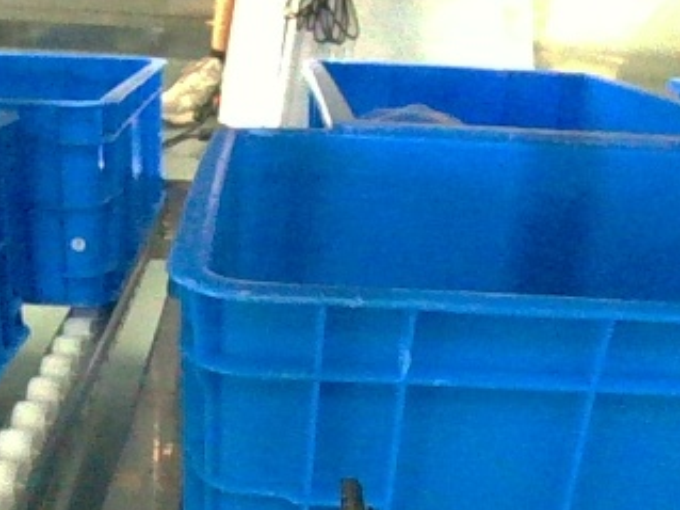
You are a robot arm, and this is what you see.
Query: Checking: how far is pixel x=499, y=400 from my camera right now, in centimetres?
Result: Around 28.2 cm.
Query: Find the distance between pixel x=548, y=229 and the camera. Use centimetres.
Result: Close to 62.5 cm.
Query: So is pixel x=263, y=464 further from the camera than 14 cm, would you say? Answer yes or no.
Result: yes
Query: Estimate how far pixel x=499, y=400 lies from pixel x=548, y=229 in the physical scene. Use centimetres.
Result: They're about 36.2 cm apart.
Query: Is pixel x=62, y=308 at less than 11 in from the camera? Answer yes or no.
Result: no
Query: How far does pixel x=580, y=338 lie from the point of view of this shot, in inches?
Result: 10.8 in, roughly.
